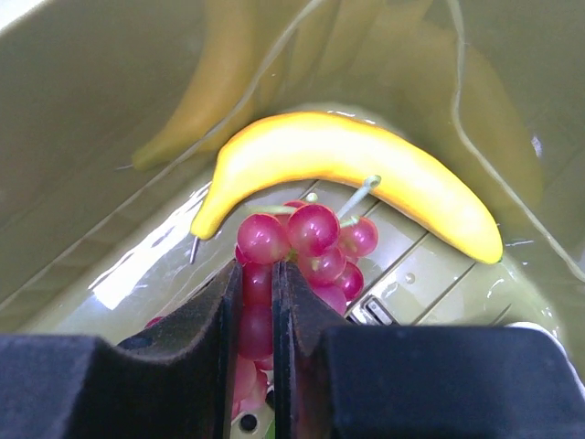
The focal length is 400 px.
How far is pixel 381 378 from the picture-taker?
0.103ft

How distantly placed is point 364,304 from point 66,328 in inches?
6.23

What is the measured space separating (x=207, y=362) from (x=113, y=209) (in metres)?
0.122

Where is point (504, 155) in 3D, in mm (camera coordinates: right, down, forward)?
(96, -29, 183)

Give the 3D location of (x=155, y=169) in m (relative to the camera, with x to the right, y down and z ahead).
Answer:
(-0.059, -0.021, 0.168)

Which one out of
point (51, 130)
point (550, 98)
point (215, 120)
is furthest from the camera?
point (215, 120)

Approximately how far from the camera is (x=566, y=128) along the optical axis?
0.493 ft

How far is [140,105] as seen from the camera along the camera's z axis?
12.0 cm

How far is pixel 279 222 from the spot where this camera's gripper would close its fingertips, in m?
0.019

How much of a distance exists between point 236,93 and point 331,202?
84mm

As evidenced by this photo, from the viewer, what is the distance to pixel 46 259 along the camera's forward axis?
0.156 m

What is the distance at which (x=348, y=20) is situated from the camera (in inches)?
6.09

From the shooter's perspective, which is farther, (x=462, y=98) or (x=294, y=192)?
(x=294, y=192)

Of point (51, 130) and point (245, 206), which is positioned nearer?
point (51, 130)

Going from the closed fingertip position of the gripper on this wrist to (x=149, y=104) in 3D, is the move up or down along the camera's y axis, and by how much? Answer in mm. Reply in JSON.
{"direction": "up", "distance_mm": 55}

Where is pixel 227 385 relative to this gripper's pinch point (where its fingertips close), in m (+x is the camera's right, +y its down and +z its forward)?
(-0.002, 0.020, -0.056)

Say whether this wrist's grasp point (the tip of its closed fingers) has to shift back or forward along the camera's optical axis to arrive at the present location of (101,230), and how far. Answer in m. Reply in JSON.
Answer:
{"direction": "forward", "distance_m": 0.025}

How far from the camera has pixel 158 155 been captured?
0.158 meters

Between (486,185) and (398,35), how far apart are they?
3.56 inches

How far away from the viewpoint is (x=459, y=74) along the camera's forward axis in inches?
6.63

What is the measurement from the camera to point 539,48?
13.6cm

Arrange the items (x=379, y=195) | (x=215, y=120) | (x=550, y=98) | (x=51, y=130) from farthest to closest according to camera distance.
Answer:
(x=379, y=195) → (x=215, y=120) → (x=550, y=98) → (x=51, y=130)

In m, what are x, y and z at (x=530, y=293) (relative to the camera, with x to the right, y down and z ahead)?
(0.138, 0.043, 0.232)

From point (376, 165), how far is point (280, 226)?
6.7cm

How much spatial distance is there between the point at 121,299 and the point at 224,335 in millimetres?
132

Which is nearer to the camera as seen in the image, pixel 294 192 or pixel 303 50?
pixel 303 50

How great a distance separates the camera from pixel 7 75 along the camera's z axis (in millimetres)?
75
